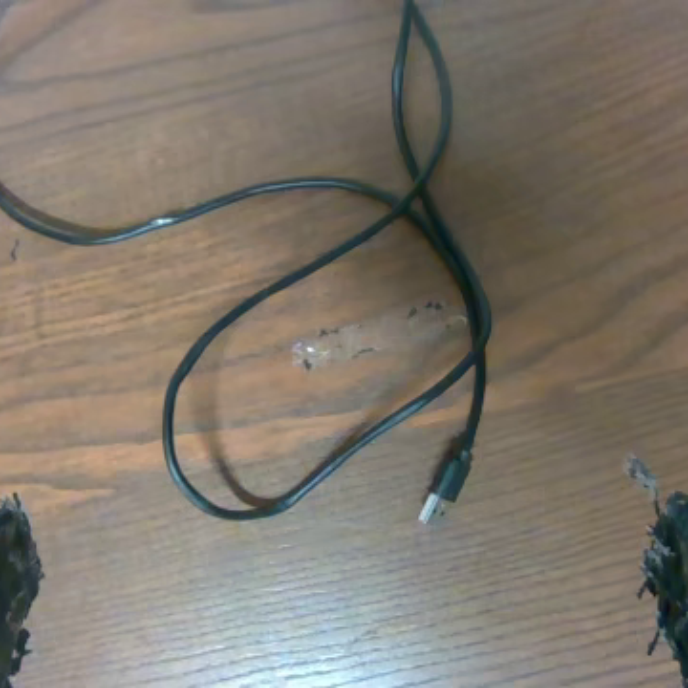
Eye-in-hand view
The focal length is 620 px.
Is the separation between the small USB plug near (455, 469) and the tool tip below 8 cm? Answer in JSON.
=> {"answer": false}
